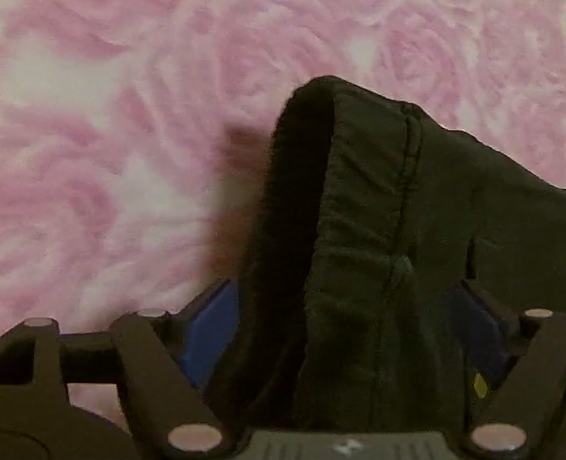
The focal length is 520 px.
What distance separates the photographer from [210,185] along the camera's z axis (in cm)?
25.1

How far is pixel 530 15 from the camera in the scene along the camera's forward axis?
0.458 m

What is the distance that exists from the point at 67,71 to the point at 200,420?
202 millimetres

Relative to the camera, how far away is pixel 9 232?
0.655 ft

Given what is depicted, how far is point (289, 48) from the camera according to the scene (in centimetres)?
28.9

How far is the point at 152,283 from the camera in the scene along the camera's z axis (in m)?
0.229

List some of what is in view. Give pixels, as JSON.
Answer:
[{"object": "black garment", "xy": [412, 249]}]

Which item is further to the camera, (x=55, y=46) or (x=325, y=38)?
(x=325, y=38)

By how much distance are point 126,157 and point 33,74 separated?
0.060 m

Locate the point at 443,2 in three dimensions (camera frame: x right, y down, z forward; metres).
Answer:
(0.130, -0.186, 0.381)

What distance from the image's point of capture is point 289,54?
289 millimetres

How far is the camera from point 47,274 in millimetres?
206

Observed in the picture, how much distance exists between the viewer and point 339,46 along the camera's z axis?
12.25 inches

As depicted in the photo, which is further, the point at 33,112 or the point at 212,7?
the point at 212,7

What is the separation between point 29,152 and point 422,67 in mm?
270

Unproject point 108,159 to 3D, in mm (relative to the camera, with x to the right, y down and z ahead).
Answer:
(-80, -30, 227)

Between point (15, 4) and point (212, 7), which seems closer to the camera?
point (15, 4)

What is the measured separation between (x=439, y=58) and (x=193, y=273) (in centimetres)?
25.1
